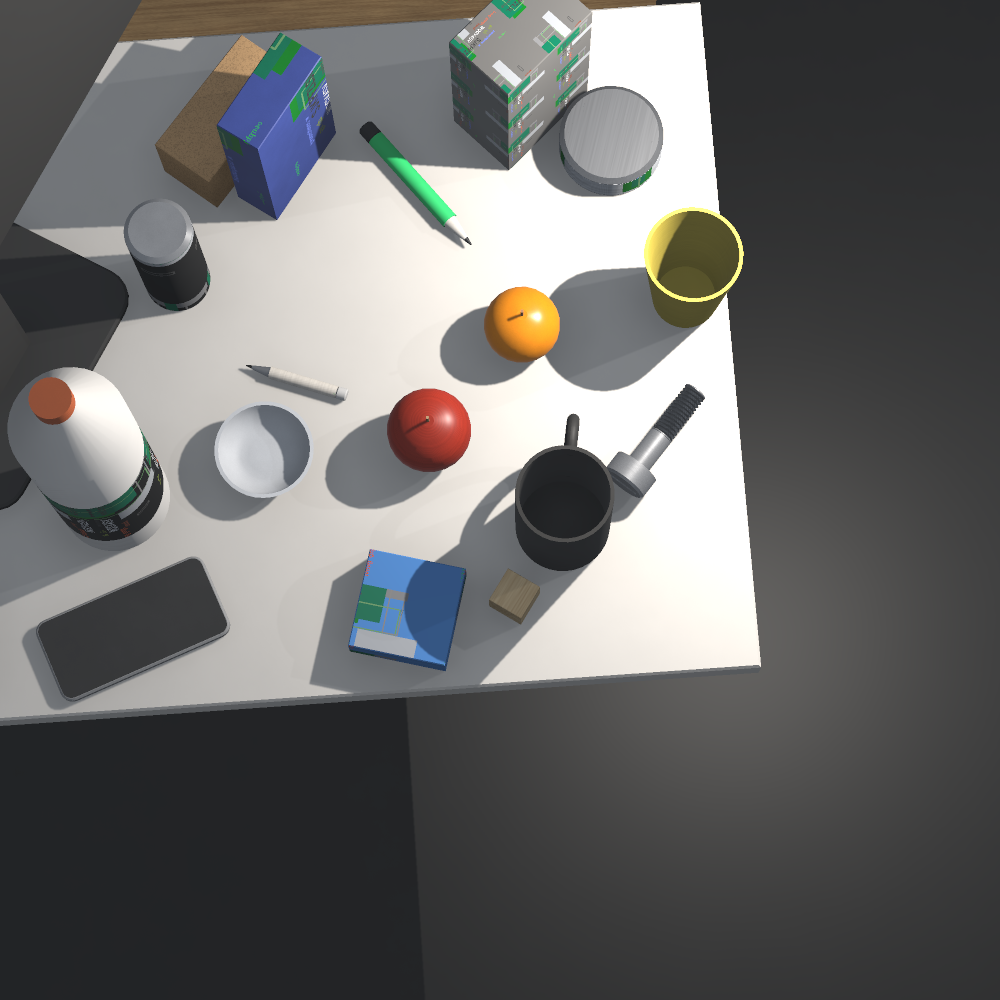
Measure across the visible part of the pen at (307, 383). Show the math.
Physical span ≈ 8.6 cm
Edge pixels: (246, 365), (347, 395)
Span in the image = √((347 − 246)² + (395 − 365)²) = 105 px
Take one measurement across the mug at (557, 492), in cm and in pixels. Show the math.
Physical span ≈ 8.0 cm
Edge pixels: (515, 492), (614, 492)
Span in the image = 614 − 515 = 99 px
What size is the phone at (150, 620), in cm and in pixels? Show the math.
Physical span ≈ 14.3 cm
Edge pixels: (49, 665), (216, 592)
Span in the image = √((216 − 49)² + (665 − 592)²) = 182 px
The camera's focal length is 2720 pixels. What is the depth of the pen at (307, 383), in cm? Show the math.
Depth = focal length × physical span / span in the image = 2720 × 8.6 / 105 = 222.8 cm
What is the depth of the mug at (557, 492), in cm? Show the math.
Depth = focal length × physical span / span in the image = 2720 × 8.0 / 99 = 219.8 cm
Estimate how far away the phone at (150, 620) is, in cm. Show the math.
Depth = focal length × physical span / span in the image = 2720 × 14.3 / 182 = 213.7 cm
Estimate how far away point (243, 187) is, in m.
2.198
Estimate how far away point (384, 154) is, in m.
2.231
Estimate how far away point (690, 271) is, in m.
2.216
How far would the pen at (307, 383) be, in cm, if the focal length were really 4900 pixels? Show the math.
Depth = focal length × physical span / span in the image = 4900 × 8.6 / 105 = 401.3 cm
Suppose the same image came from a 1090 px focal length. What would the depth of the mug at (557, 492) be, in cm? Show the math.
Depth = focal length × physical span / span in the image = 1090 × 8.0 / 99 = 88.1 cm
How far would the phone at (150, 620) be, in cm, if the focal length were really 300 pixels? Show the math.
Depth = focal length × physical span / span in the image = 300 × 14.3 / 182 = 23.6 cm
